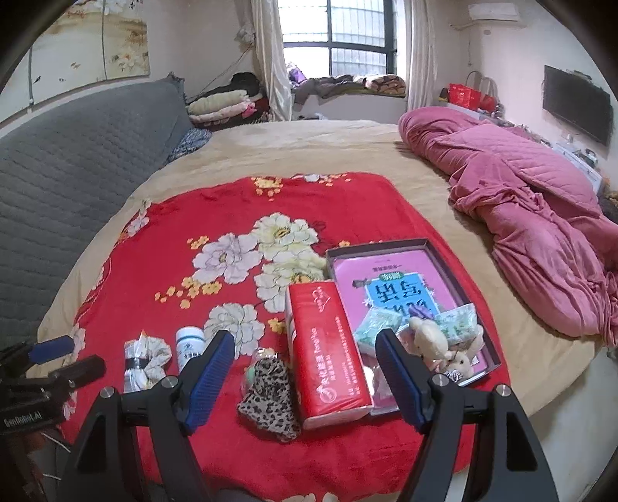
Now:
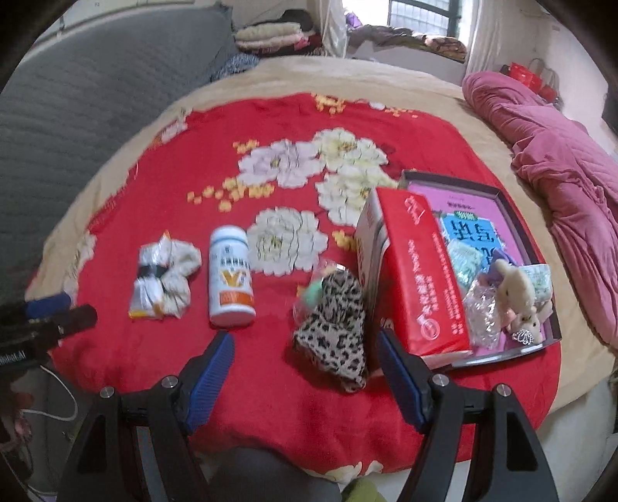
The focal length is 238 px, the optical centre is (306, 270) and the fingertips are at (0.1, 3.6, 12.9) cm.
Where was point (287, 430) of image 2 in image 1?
[245, 471]
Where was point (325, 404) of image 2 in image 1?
[269, 452]
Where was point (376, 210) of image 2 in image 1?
[289, 306]
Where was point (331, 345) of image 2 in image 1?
[262, 411]
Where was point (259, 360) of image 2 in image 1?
[220, 424]
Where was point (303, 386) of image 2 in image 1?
[251, 440]
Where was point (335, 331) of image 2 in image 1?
[264, 401]
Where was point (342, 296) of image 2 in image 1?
[267, 376]
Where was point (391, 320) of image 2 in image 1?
[299, 392]
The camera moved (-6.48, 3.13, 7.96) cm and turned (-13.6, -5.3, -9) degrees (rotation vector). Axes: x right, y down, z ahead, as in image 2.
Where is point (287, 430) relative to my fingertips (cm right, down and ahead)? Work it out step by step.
In image 1: (245, 471)
Lens distortion: too large to triangulate
Depth by eye ≈ 16.4 cm
Right of the camera ≈ -1.6 cm
Down from the camera ≈ 13.3 cm
From the fingertips = (right, down, depth) - fingertips = (-1.6, 13.3, 16.4) - (0.1, 3.6, 12.9) = (-1.7, 9.7, 3.5) cm
Between the fingers? no
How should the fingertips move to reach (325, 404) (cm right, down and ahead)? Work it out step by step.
In image 1: (269, 452)
Lens distortion: too large to triangulate
Depth by eye ≈ 18.2 cm
Right of the camera ≈ 1.6 cm
Down from the camera ≈ 11.7 cm
From the fingertips = (right, down, depth) - fingertips = (1.6, 11.7, 18.2) - (0.1, 3.6, 12.9) = (1.5, 8.1, 5.3) cm
Between the fingers? no
